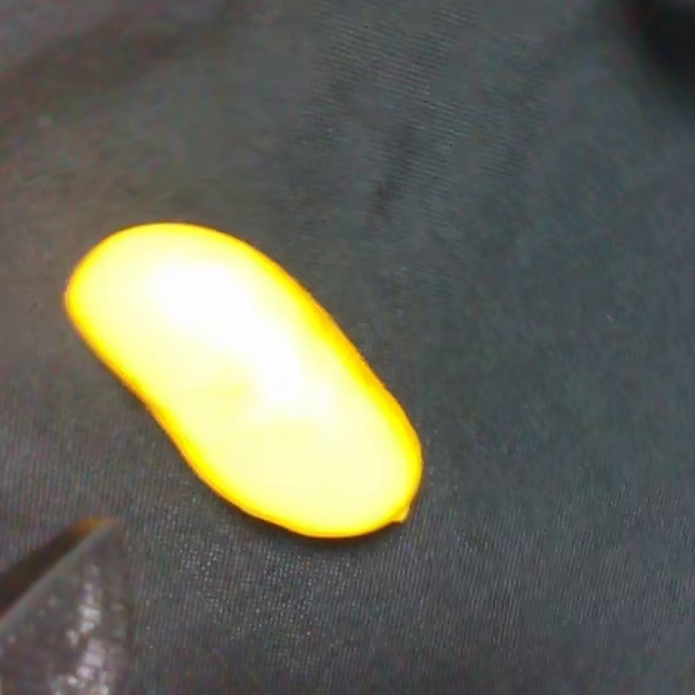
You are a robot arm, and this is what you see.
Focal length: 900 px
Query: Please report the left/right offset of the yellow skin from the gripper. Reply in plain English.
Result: The arm's lateral step to align the jaws with the yellow skin is 0.058 m left.
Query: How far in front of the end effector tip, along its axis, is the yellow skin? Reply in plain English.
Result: Along the gripper's pointing direction, the yellow skin lies ahead of the fingertips by 0.134 m.
